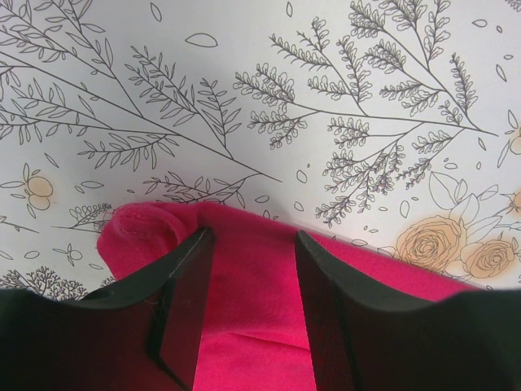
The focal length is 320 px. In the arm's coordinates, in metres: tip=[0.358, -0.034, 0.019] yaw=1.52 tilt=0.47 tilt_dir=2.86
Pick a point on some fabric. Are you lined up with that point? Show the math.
Fabric: pixel (254, 342)
Where the gripper would land: (250, 235)
Error right in the image ≈ 0.001 m
Error up in the image ≈ -0.065 m
Image right, in the arm's axes = (cos(yaw), sin(yaw)) = (cos(1.52), sin(1.52)) = (0.051, 0.999)
Image up, in the arm's axes = (-sin(yaw), cos(yaw)) = (-0.999, 0.051)
Move = error right * image right + error up * image up = 0.001 * (0.051, 0.999) + (-0.065) * (-0.999, 0.051) = (0.065, -0.002) m
Target = tip + move = (0.358, -0.034) + (0.065, -0.002) = (0.423, -0.036) m
Distance to move = sqrt(0.065^2 + (-0.002)^2) = 0.065 m
Lined up (within 0.02 m)? 0.065 >= 0.02, so no
